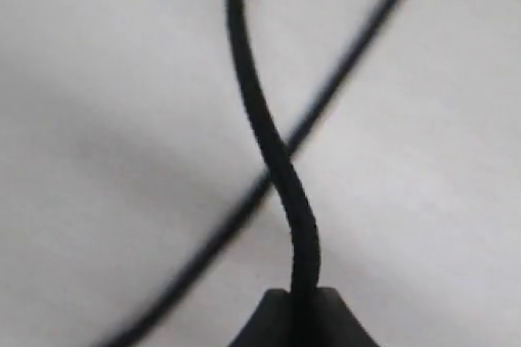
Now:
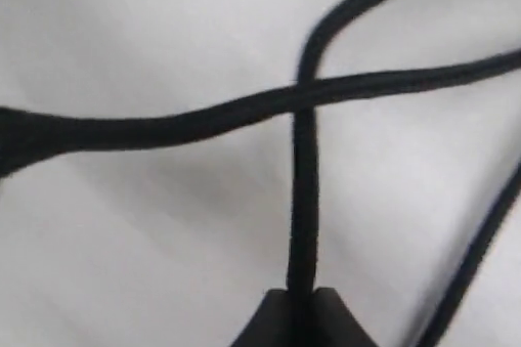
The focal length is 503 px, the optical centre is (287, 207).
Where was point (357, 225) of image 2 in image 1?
[89, 224]
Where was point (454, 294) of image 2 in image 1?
[195, 267]
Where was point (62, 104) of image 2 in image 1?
out of view
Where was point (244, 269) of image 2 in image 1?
out of view
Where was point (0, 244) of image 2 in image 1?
out of view
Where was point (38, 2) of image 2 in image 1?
out of view
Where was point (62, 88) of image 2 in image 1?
out of view
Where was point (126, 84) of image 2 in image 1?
out of view
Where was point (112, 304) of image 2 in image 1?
out of view
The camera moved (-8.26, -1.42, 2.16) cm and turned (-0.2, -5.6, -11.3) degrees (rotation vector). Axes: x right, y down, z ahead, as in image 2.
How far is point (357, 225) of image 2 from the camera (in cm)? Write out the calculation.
Same point in image 1: (89, 224)
Lens distortion: small
With the camera's turn undone = (89, 224) rotated by (0.2, 5.6, 11.3) degrees = (144, 189)
Disparity in x = 144 - 357 = -213 px
Pixels from centre = 144 - 287 = -143 px
Depth = (focal length × move right - pixels from centre × move ahead) / disparity = (503 × (-8.26) - (-143) × 2.16) / (-213) = (-4154.78 - (-308.88)) / (-213) = -3845.9 / (-213) = 18.1 cm
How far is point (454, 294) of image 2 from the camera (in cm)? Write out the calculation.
Same point in image 1: (195, 267)
Lens distortion: small
With the camera's turn undone = (195, 267) rotated by (0.2, 5.6, 11.3) degrees = (235, 250)
Disparity in x = 235 - 454 = -219 px
Pixels from centre = 235 - 287 = -52 px
Depth = (focal length × move right - pixels from centre × move ahead) / disparity = (503 × (-8.26) - (-52) × 2.16) / (-219) = (-4154.78 - (-112.32)) / (-219) = -4042.46 / (-219) = 18.5 cm
